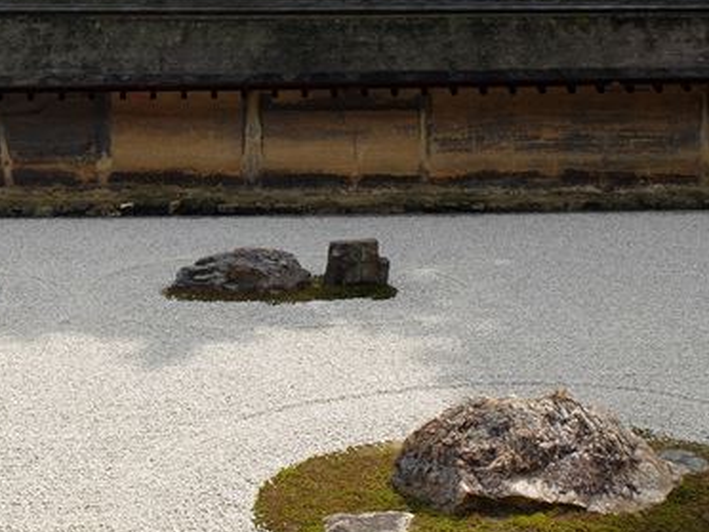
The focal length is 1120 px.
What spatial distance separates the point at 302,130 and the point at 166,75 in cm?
237

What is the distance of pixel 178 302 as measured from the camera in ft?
39.5

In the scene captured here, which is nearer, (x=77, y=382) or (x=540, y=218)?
(x=77, y=382)

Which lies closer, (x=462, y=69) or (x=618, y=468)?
(x=618, y=468)

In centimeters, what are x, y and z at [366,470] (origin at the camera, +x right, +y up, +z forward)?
(8, -134, 740)

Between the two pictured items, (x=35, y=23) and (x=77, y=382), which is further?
(x=35, y=23)

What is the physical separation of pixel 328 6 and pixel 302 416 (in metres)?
11.9

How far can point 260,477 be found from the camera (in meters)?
7.37

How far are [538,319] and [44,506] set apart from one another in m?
6.03

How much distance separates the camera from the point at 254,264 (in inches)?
495

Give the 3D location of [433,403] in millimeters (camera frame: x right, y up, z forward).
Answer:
(615, -1076, 8878)

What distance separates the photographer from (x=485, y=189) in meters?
18.6

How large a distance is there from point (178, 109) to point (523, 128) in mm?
5644

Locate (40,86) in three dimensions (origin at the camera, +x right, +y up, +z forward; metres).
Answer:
(-4.94, 2.83, 17.32)

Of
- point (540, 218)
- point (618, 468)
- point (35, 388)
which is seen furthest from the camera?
point (540, 218)

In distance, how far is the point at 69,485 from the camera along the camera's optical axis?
7.20 metres

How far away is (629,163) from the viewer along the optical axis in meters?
18.8

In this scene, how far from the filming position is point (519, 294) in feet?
41.0

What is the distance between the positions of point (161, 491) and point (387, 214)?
11.2m

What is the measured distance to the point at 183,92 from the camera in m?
17.9

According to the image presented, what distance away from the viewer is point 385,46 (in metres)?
18.5

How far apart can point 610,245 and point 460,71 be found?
412 centimetres

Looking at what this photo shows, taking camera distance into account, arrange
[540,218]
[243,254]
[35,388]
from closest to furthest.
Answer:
[35,388], [243,254], [540,218]
